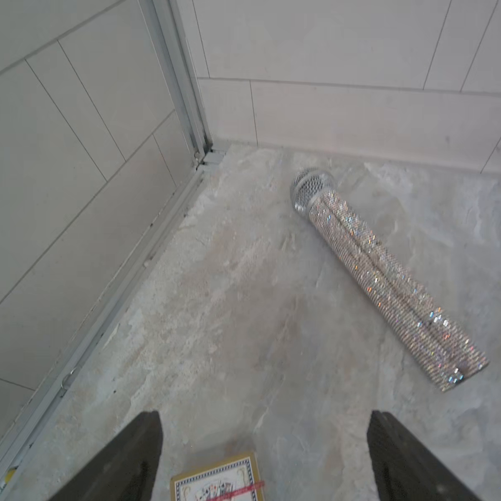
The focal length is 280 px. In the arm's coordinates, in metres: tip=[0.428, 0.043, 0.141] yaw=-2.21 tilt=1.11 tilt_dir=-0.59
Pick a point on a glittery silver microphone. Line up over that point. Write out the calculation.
Glittery silver microphone: pixel (388, 277)
Going straight down, the gripper lands at: (286, 450)
Error right in the image ≈ 0.085 m
Error up in the image ≈ 0.104 m
Image right, in the arm's axes = (cos(yaw), sin(yaw)) = (cos(-2.21), sin(-2.21)) = (-0.597, -0.803)
Image up, in the arm's axes = (-sin(yaw), cos(yaw)) = (0.803, -0.597)
Move = error right × image right + error up × image up = 0.085 × (-0.597, -0.803) + 0.104 × (0.803, -0.597) = (0.033, -0.130) m
New position = tip + move = (0.428, 0.043) + (0.033, -0.130) = (0.461, -0.087) m
Distance to move = √(0.033² + (-0.130)²) = 0.134 m
Lined up before moving (within 0.02 m)? 0.134 ≥ 0.02, so no
